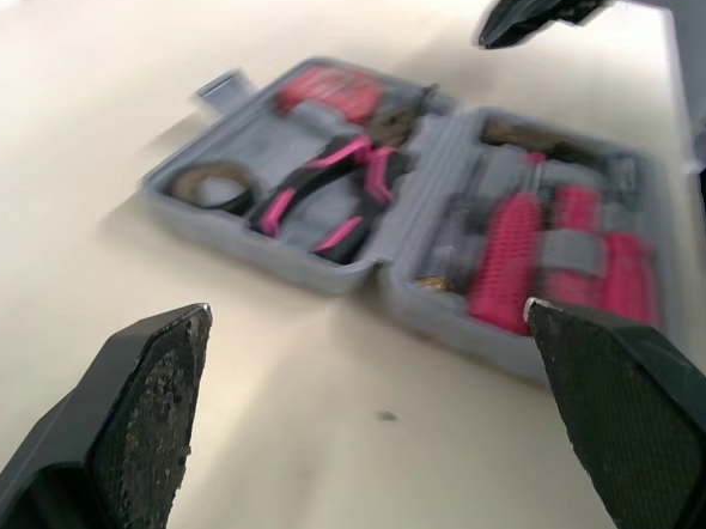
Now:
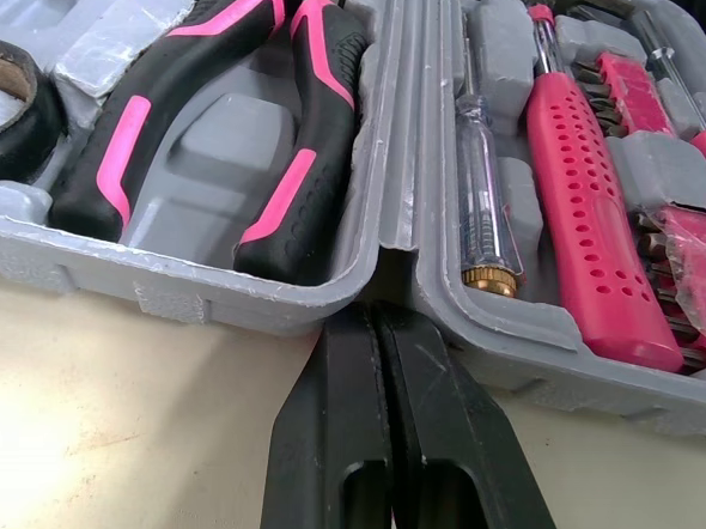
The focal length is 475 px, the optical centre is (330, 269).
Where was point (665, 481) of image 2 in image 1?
[512, 396]
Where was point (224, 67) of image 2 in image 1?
[332, 179]
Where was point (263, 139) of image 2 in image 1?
[343, 212]
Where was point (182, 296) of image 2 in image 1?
[292, 263]
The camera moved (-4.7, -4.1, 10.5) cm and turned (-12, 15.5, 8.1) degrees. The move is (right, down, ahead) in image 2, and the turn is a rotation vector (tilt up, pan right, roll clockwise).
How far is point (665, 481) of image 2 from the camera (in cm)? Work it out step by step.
Match in image 1: (512, 396)
Lens distortion: small
Corrected for the turn = (512, 396) rotated by (12, -15.5, -8.1) degrees = (380, 273)
Shift in x = 380 − 665 = -285 px
Pixels from centre = 380 − 330 = 50 px
Depth = (focal length × move right − pixels from centre × move ahead) ÷ shift = (475 × (-4.7) − 50 × 10.5) ÷ (-285) = (-2232.5 − 525) ÷ (-285) = -2757.5 ÷ (-285) = 9.7 cm
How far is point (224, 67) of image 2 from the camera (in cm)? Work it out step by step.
Match in image 1: (332, 179)
Lens distortion: small
Corrected for the turn = (332, 179) rotated by (12, -15.5, -8.1) degrees = (174, 74)
Shift in x = 174 − 224 = -50 px
Pixels from centre = 174 − 330 = -156 px
Depth = (focal length × move right − pixels from centre × move ahead) ÷ shift = (475 × (-4.7) − (-156) × 10.5) ÷ (-50) = (-2232.5 − (-1638)) ÷ (-50) = -594.5 ÷ (-50) = 11.9 cm
